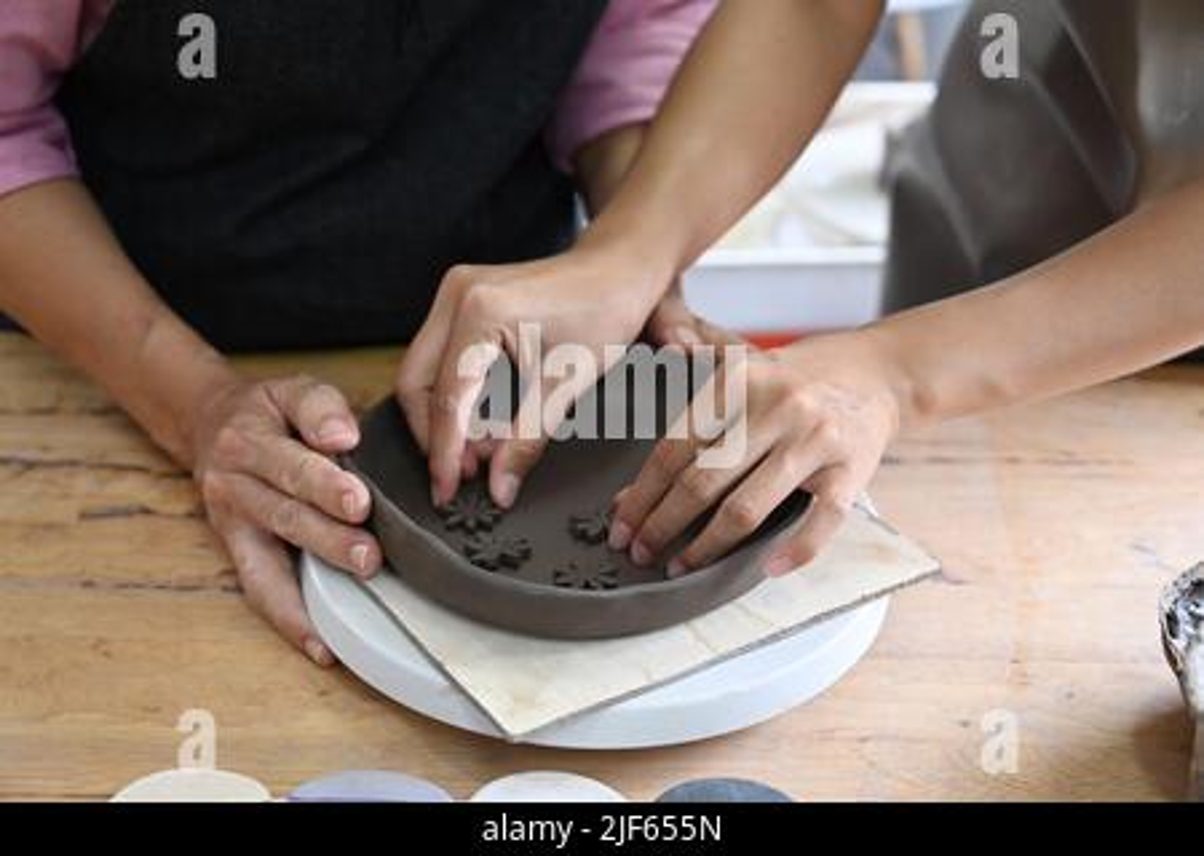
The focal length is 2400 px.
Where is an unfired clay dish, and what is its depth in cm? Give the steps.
Pixel: (544, 539)
Edge pixels: (346, 464), (758, 581)
Span in pixels = sqrt((758 - 346)^2 + (581 - 464)^2) = 428 px
Actual span: about 22.6 cm
Depth = focal length * actual span / span in pixels = 2400 * 22.6 / 428 = 126.7 cm
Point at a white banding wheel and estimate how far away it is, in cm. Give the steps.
Pixel: (606, 726)
Edge pixels: (338, 656), (825, 688)
Span in pixels = sqrt((825 - 338)^2 + (688 - 656)^2) = 488 px
Actual span: about 24.7 cm
Depth = focal length * actual span / span in pixels = 2400 * 24.7 / 488 = 121.5 cm
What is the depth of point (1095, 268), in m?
1.257
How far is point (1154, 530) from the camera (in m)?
1.356
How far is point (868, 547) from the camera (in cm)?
128.6
